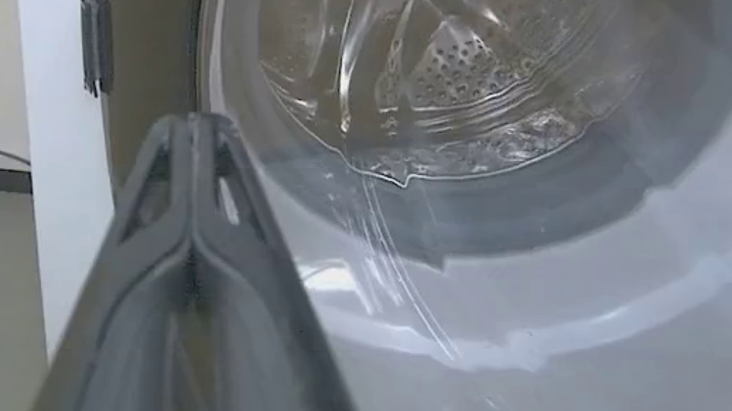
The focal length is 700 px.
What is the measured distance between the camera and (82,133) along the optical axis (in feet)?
1.493

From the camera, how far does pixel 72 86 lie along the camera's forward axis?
0.437m

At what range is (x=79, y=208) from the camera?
0.487m

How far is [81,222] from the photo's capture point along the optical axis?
1.620 feet

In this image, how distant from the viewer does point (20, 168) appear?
1.053 metres
